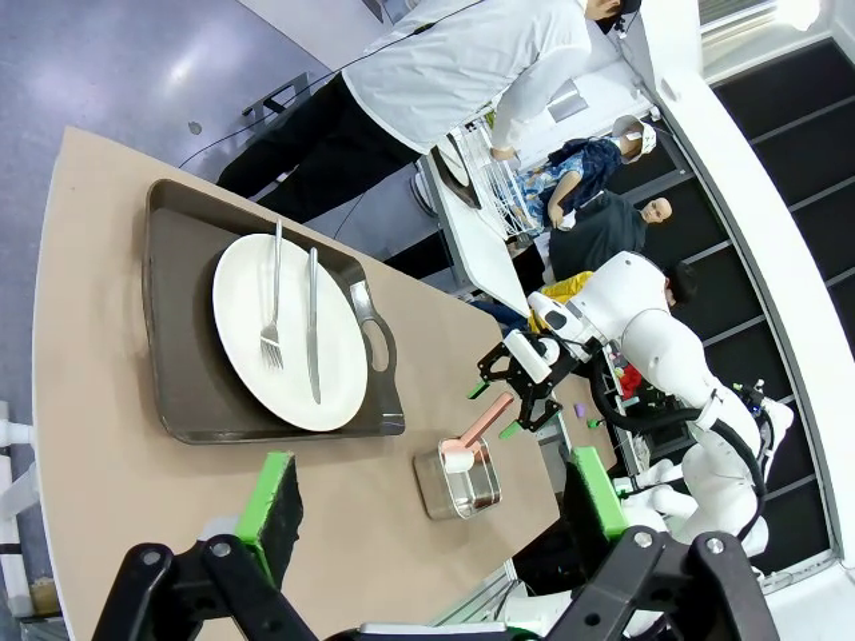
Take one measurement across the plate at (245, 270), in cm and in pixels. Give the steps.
Physical size ~ 25.2 cm
Edge pixels: (235, 242), (344, 424)
Size in pixels = sqrt((344 - 235)**2 + (424 - 242)**2) = 212 px
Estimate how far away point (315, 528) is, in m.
0.489
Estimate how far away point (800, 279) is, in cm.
296.1
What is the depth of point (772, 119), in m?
3.103
